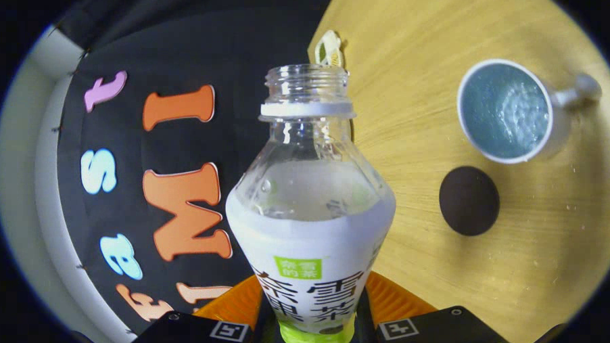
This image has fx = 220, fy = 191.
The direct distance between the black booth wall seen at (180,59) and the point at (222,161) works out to 0.576 m.
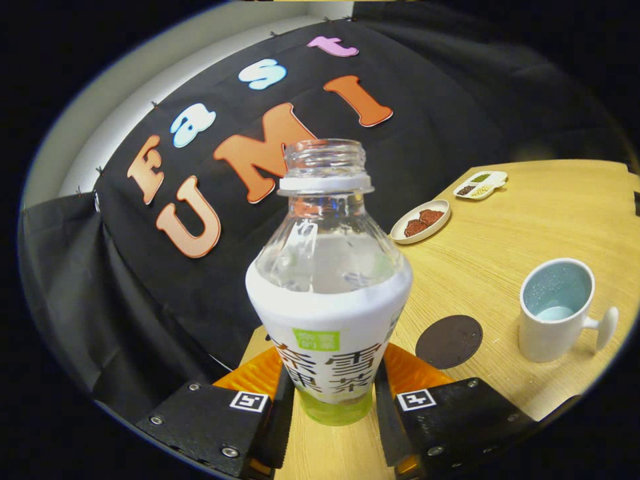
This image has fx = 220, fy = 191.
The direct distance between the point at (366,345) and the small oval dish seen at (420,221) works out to 0.577 m.
